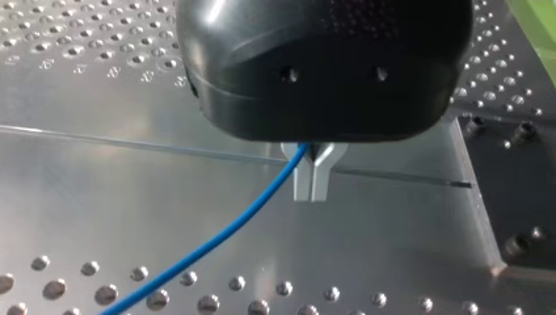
Input: quick check: pixel (58, 25) or pixel (57, 93) closer to cam?
Output: pixel (57, 93)
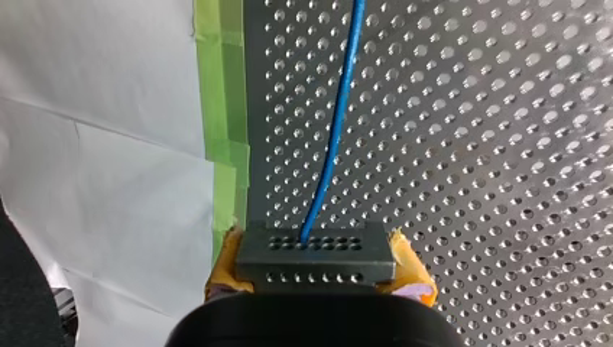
Input: quick check: pixel (33, 200) or pixel (245, 123) closer to cam?
Output: pixel (245, 123)
